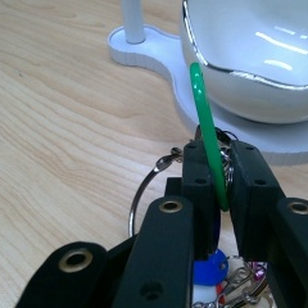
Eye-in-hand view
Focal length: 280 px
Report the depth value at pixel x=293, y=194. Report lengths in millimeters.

181 mm

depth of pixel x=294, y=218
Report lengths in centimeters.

6.3 cm

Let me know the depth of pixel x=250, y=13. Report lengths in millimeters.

231 mm

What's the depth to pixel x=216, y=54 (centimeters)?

21.7 cm

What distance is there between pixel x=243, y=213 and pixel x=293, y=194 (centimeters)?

12.6 cm

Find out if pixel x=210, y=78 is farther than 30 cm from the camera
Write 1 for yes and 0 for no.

0

